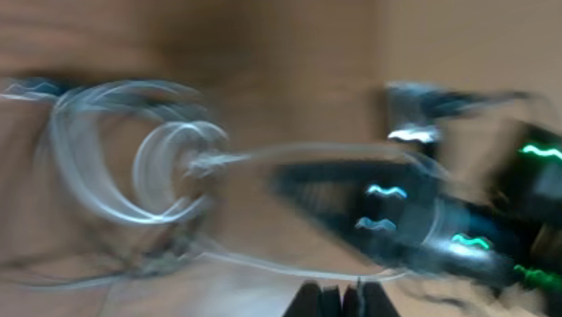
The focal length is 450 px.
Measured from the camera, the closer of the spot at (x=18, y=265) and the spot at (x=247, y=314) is the spot at (x=18, y=265).
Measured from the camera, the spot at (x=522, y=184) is 29 centimeters away.
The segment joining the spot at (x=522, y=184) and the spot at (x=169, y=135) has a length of 29 centimeters.
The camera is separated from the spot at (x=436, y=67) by 84 centimeters.
